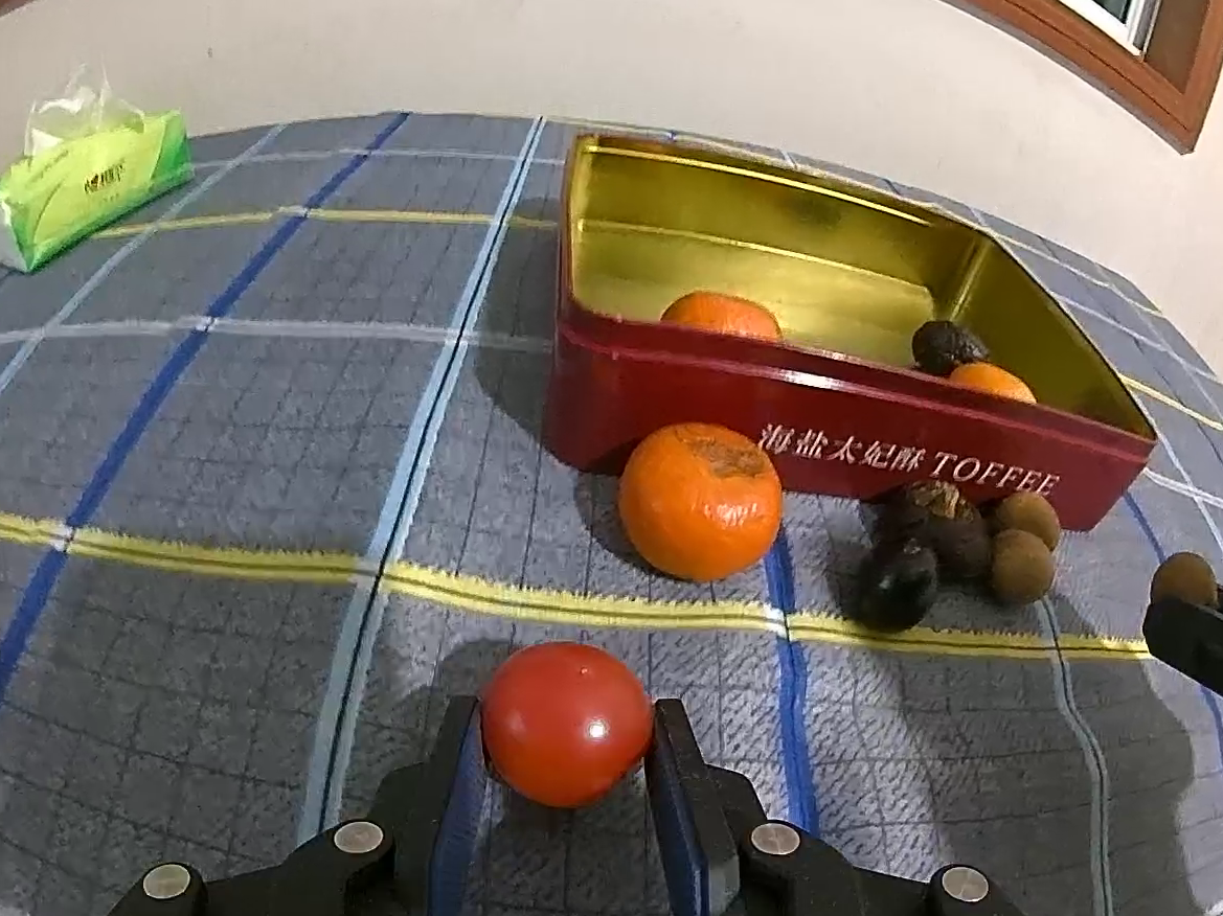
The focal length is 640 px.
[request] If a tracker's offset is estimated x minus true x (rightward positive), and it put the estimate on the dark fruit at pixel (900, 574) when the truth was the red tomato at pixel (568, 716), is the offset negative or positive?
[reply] positive
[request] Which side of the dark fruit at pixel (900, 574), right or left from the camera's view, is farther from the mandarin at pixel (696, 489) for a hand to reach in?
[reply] right
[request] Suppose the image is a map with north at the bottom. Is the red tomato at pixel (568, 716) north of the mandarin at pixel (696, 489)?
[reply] yes
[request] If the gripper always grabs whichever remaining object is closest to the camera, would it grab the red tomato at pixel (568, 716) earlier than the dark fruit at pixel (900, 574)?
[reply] yes
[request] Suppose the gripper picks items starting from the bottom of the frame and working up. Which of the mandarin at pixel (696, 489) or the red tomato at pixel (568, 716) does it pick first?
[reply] the red tomato
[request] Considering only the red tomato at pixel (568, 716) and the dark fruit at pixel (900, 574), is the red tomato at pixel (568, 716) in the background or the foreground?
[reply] the foreground
